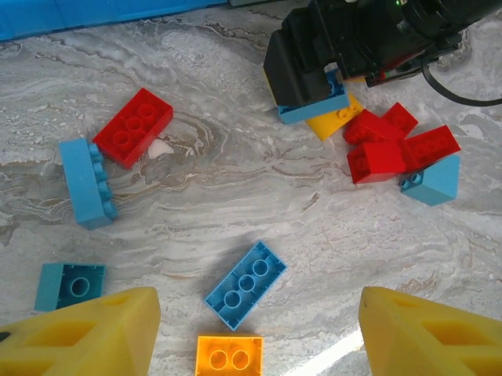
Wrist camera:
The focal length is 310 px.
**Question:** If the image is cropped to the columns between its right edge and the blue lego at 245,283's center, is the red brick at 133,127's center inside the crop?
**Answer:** no

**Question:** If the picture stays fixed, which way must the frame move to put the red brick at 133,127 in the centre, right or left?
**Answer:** left

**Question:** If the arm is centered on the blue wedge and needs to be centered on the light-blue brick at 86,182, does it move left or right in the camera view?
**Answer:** left

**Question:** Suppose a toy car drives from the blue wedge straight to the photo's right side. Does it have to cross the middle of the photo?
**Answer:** no

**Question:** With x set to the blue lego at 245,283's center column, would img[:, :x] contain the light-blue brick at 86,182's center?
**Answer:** yes

